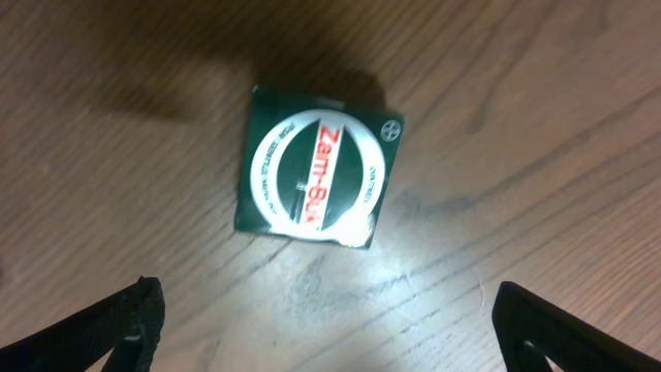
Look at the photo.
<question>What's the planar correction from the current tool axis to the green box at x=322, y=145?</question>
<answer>Left: 0.1 in, up: 1.1 in.</answer>
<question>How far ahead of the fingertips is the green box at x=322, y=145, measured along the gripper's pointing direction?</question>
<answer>2.3 in.</answer>
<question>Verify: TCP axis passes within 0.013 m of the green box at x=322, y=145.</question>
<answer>No.</answer>
